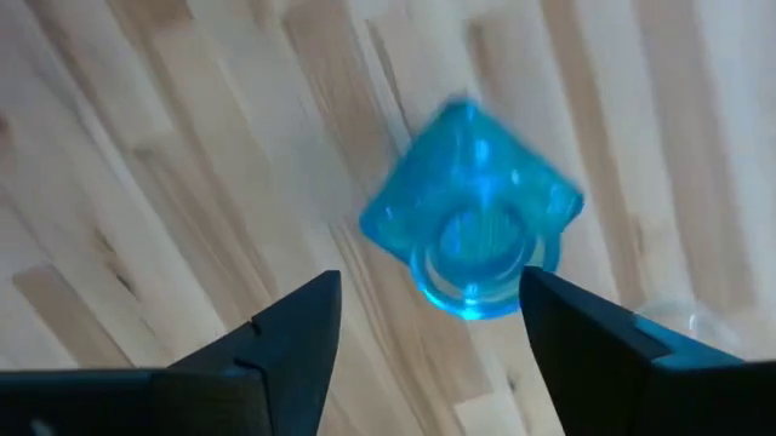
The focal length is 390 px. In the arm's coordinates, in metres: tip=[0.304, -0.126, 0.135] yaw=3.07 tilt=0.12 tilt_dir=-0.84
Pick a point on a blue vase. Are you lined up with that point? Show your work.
Blue vase: pixel (473, 210)
Where the gripper would land: (433, 248)
Gap right in the picture ≈ 0.014 m
Gap up in the picture ≈ 0.012 m
Picture right, in the arm's axes = (cos(yaw), sin(yaw)) = (cos(3.07), sin(3.07)) = (-0.997, 0.072)
Picture up, in the arm's axes = (-sin(yaw), cos(yaw)) = (-0.072, -0.997)
Move = gap right · picture right + gap up · picture up = 0.014 · (-0.997, 0.072) + 0.012 · (-0.072, -0.997) = (-0.015, -0.011) m
New position = tip + move = (0.304, -0.126) + (-0.015, -0.011) = (0.289, -0.137) m
Distance to move = √((-0.015)² + (-0.011)²) = 0.019 m
Lined up (within 0.02 m)? 0.019 < 0.02, so yes
